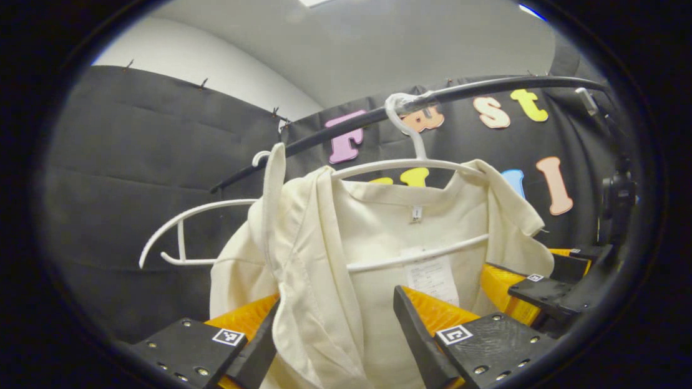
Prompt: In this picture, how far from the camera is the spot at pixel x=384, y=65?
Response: That's 201.7 centimeters.

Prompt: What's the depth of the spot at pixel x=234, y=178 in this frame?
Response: About 37.4 centimeters.

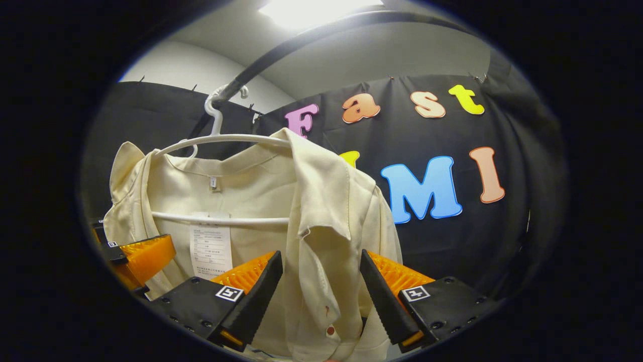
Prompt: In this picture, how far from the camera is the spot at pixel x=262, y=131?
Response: That's 111.0 centimeters.

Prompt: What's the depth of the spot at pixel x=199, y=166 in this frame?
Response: About 14.5 centimeters.

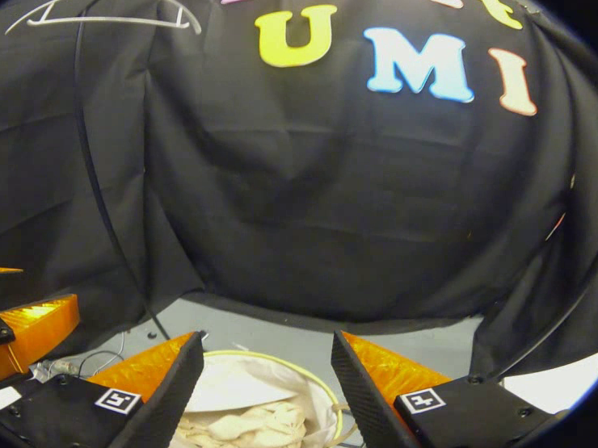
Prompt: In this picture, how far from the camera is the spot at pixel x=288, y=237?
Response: That's 84.5 centimeters.

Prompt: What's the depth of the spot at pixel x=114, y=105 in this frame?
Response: About 64.3 centimeters.

